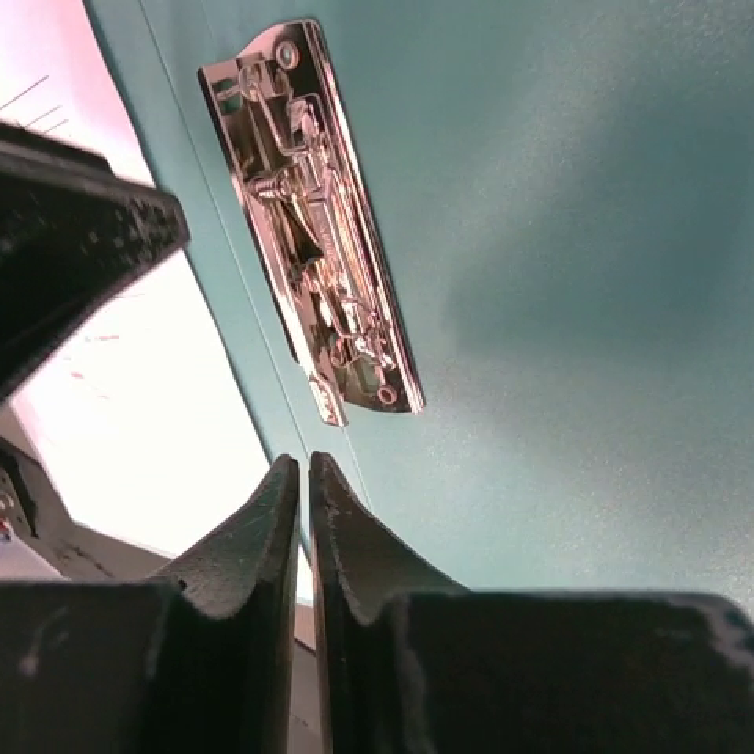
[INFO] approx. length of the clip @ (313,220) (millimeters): 98
